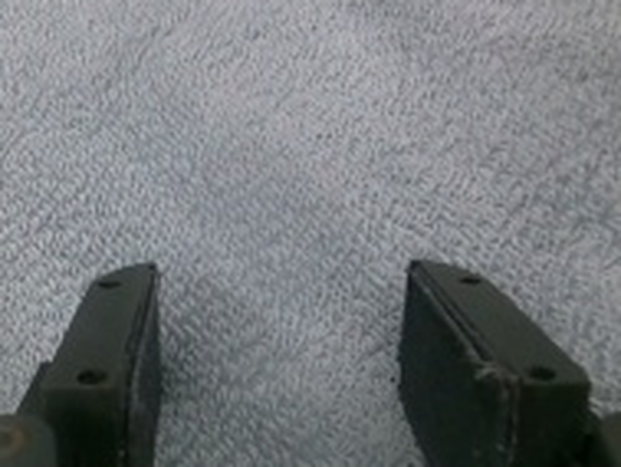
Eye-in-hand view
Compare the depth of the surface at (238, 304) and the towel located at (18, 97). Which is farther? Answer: The towel located at (18, 97)
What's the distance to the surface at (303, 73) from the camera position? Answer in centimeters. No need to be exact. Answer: 14 cm
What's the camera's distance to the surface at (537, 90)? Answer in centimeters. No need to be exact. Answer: 14 cm
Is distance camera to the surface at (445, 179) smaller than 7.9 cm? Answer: No
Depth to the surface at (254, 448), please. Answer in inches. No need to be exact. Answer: 4 in
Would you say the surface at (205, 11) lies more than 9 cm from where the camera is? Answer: Yes
